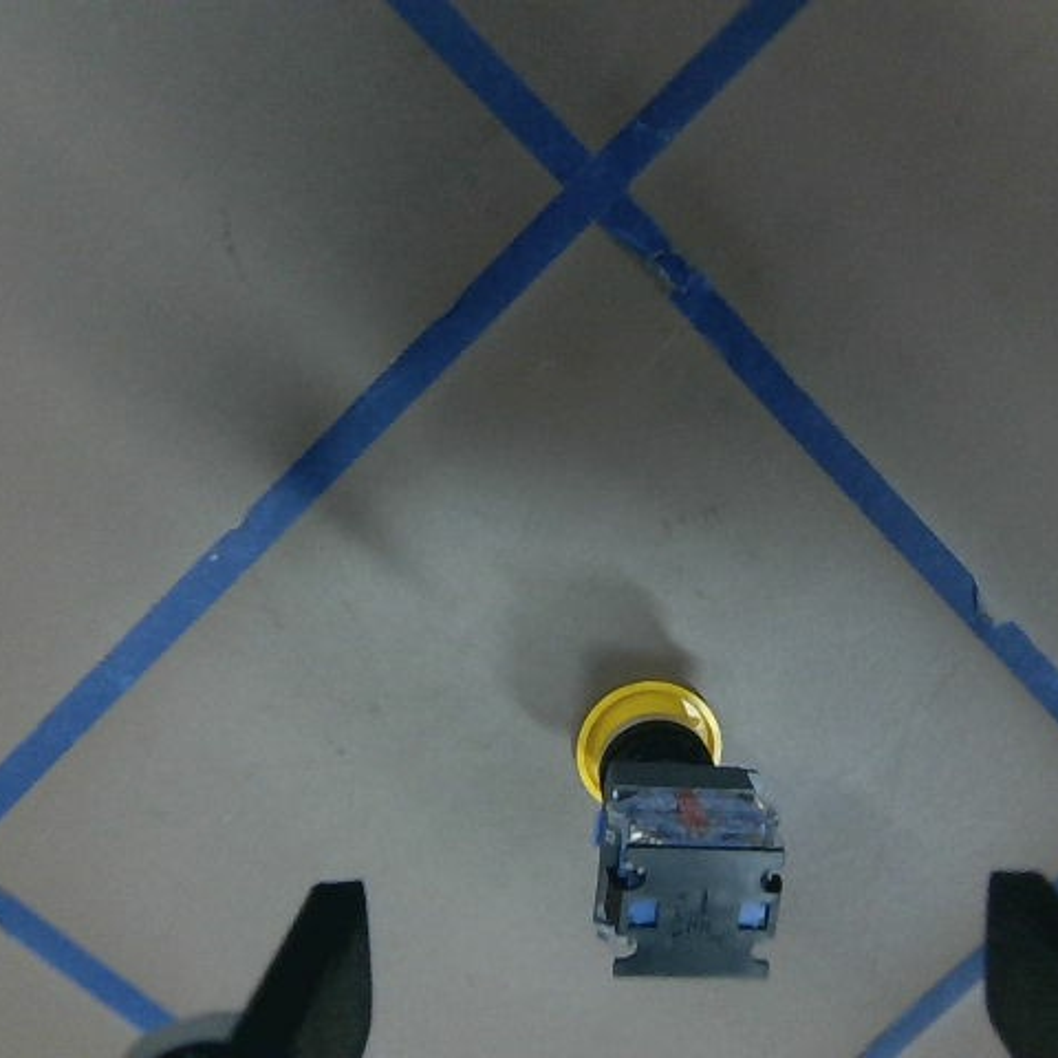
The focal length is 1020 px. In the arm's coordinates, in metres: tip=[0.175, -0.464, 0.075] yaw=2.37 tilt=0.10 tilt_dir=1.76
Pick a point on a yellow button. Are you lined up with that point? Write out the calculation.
Yellow button: pixel (638, 699)
Spot straight below the gripper: (627, 749)
Offset right in the picture ≈ 0.006 m
Offset up in the picture ≈ 0.001 m
Picture right, in the arm's axes = (cos(yaw), sin(yaw)) = (cos(2.37), sin(2.37)) = (-0.717, 0.697)
Picture up, in the arm's axes = (-sin(yaw), cos(yaw)) = (-0.697, -0.717)
Move = offset right * picture right + offset up * picture up = 0.006 * (-0.717, 0.697) + 0.001 * (-0.697, -0.717) = (-0.005, 0.003) m
New position = tip + move = (0.175, -0.464) + (-0.005, 0.003) = (0.170, -0.461) m
Distance to move = sqrt((-0.005)^2 + 0.003^2) = 0.006 m
Lined up (within 0.02 m)? 0.006 < 0.02, so yes
